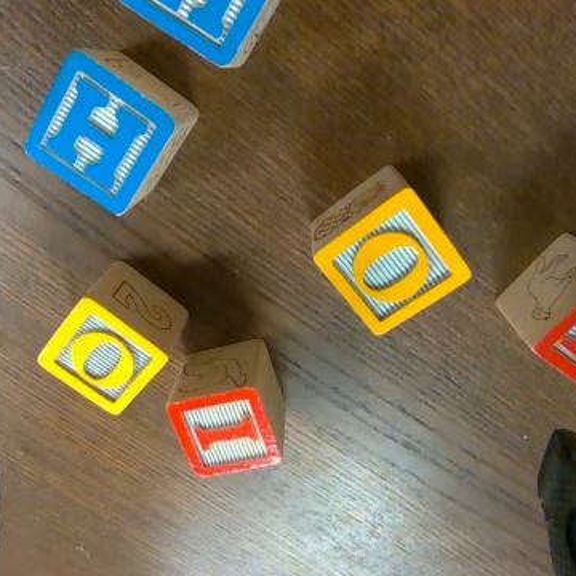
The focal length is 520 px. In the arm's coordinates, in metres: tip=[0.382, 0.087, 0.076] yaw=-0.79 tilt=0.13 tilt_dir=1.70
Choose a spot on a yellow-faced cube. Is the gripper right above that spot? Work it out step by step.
Yellow-faced cube: at (388, 258)
Going straight down, the gripper lands at: (276, 298)
Error right in the image ≈ 0.030 m
Error up in the image ≈ 0.026 m
Image right, in the arm's axes = (cos(yaw), sin(yaw)) = (cos(-0.79), sin(-0.79)) = (0.704, -0.710)
Image up, in the arm's axes = (-sin(yaw), cos(yaw)) = (0.710, 0.704)
Move = error right × image right + error up × image up = 0.030 × (0.704, -0.710) + 0.026 × (0.710, 0.704) = (0.040, -0.003) m
New position = tip + move = (0.382, 0.087) + (0.040, -0.003) = (0.422, 0.084) m
Length of the move = √(0.040² + (-0.003)²) = 0.040 m
Lined up (within 0.02 m)? 0.040 ≥ 0.02, so no
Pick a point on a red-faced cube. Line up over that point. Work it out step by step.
Red-faced cube: at (228, 405)
Going straight down, the gripper lands at: (276, 298)
Error right in the image ≈ -0.012 m
Error up in the image ≈ -0.023 m
Image right, in the arm's axes = (cos(yaw), sin(yaw)) = (cos(-0.79), sin(-0.79)) = (0.704, -0.710)
Image up, in the arm's axes = (-sin(yaw), cos(yaw)) = (0.710, 0.704)
Move = error right × image right + error up × image up = -0.012 × (0.704, -0.710) + (-0.023) × (0.710, 0.704) = (-0.025, -0.008) m
New position = tip + move = (0.382, 0.087) + (-0.025, -0.008) = (0.357, 0.079) m
Length of the move = √((-0.025)² + (-0.008)²) = 0.026 m
Lined up before moving (within 0.02 m)? 0.026 ≥ 0.02, so no
